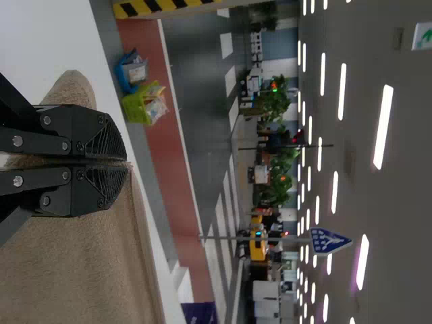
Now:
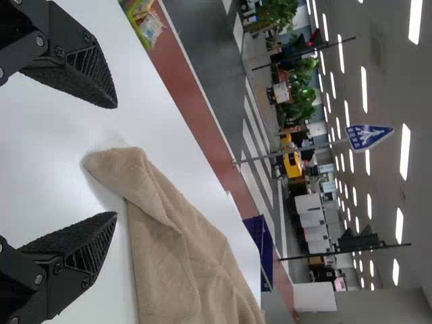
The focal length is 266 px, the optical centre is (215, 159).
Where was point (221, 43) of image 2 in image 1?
[215, 120]
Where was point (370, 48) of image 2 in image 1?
[343, 158]
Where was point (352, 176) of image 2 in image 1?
[313, 271]
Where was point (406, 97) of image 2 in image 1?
[368, 210]
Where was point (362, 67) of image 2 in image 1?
[335, 172]
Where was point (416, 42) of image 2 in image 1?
[379, 167]
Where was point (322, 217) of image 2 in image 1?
[277, 309]
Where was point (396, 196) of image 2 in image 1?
[351, 304]
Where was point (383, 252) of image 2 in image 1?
out of view
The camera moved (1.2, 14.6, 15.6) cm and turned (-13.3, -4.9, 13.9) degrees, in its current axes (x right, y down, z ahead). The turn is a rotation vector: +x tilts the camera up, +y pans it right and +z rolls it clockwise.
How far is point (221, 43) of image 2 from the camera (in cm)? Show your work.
Match in image 1: (215, 120)
Lens distortion: small
Without the rotation = (215, 120) rotated by (13.3, 4.9, -13.9) degrees = (221, 52)
Disparity in y = 52 - 43 = 9 px, too small to triangulate
Depth by eye ~ 480.5 cm
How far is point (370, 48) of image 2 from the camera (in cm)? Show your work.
Match in image 1: (343, 158)
Lens distortion: small
Without the rotation = (343, 158) rotated by (13.3, 4.9, -13.9) degrees = (366, 57)
Disparity in y = 57 - 48 = 9 px, too small to triangulate
Depth by eye ~ 542.8 cm
